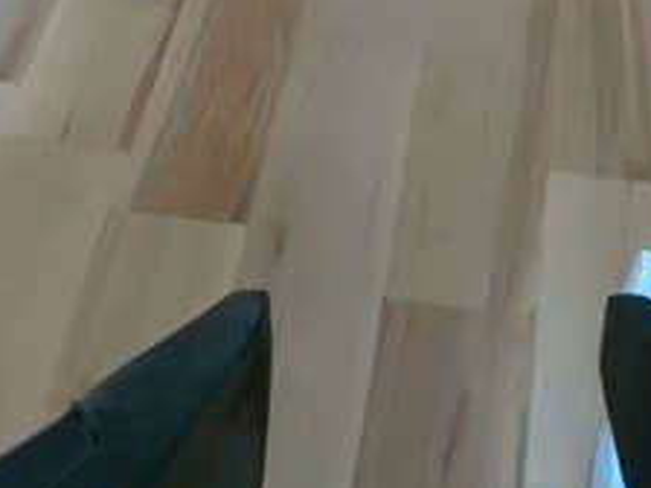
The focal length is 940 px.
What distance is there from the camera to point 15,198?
0.297 m

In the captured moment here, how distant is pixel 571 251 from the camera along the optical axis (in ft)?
0.890

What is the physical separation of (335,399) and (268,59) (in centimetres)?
12.1

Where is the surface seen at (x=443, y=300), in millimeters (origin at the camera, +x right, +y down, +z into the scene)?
(34, 16, 268)

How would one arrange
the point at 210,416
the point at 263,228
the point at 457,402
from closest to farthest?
the point at 210,416, the point at 457,402, the point at 263,228

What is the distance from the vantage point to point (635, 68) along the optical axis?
11.84 inches

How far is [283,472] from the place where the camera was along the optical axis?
0.816ft

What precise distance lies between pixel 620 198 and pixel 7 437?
7.32 inches

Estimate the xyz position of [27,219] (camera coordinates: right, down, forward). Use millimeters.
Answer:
(-91, -8, 293)

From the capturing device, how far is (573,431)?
0.246 meters

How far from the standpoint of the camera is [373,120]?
0.300 m

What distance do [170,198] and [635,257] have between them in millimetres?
140

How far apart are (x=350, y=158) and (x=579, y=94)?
3.04 inches

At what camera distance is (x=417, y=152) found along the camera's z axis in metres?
0.293

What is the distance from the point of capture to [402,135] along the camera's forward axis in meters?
0.296

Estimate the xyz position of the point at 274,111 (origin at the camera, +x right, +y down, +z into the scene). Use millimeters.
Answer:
(-16, -43, 305)

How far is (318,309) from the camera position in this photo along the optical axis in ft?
0.885

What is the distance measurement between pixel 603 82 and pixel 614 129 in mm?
18

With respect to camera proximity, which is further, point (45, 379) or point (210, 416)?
point (45, 379)

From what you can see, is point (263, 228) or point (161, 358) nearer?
point (161, 358)

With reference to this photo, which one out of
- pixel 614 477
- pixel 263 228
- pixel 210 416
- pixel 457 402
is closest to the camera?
pixel 210 416

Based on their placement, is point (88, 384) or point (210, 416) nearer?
point (210, 416)

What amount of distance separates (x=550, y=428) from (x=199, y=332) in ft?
0.573
